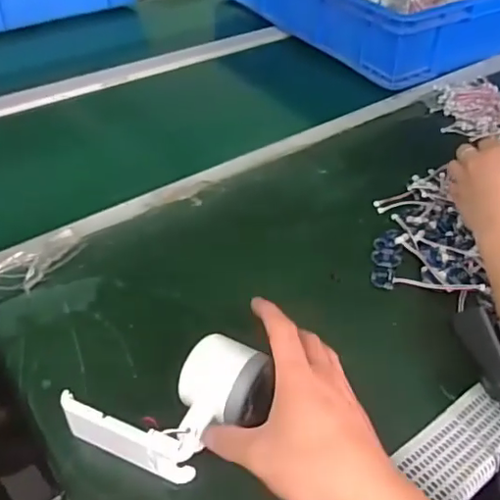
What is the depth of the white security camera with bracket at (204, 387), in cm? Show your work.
Edge pixels: (73, 435), (272, 360)
Actual size ~ 15.2 cm
Apparent size = sqrt((272 - 73)**2 + (435 - 360)**2) = 213 px
Focal length ~ 550 px
Distance = focal length * actual size / apparent size = 550 * 15.2 / 213 = 39.2 cm
